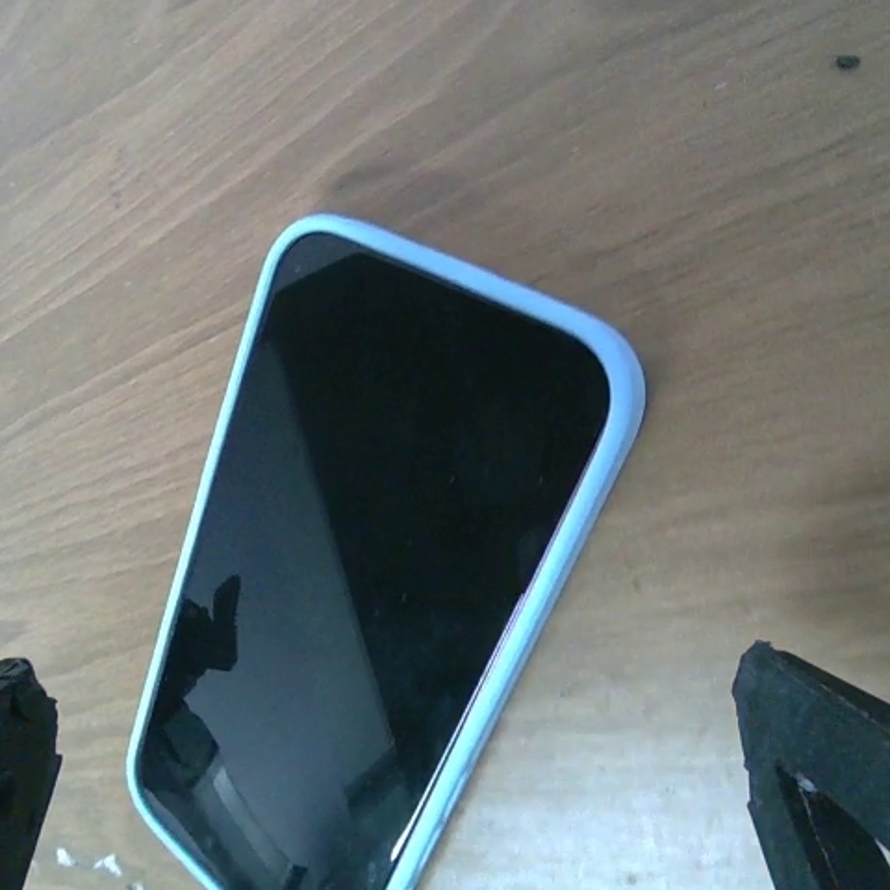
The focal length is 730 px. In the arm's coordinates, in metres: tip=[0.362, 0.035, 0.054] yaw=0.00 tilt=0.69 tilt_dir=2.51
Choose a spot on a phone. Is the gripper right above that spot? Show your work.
Phone: pixel (429, 425)
Where the gripper would land: (493, 635)
Offset right in the image ≈ -0.011 m
Offset up in the image ≈ 0.034 m
Image right, in the arm's axes = (cos(yaw), sin(yaw)) = (cos(0.00), sin(0.00)) = (1.000, 0.000)
Image up, in the arm's axes = (-sin(yaw), cos(yaw)) = (0.000, 1.000)
Move = offset right × image right + offset up × image up = -0.011 × (1.000, 0.000) + 0.034 × (0.000, 1.000) = (-0.011, 0.034) m
Target = tip + move = (0.362, 0.035) + (-0.011, 0.034) = (0.351, 0.069) m
Distance to move = √((-0.011)² + 0.034²) = 0.036 m
Lined up (within 0.02 m)? 0.036 ≥ 0.02, so no
